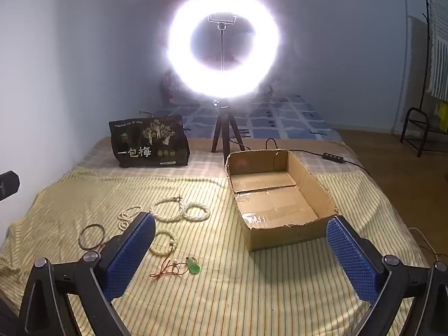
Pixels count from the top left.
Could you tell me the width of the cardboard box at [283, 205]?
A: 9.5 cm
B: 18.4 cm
B
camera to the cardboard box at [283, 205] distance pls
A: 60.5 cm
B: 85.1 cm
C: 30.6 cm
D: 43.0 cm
D
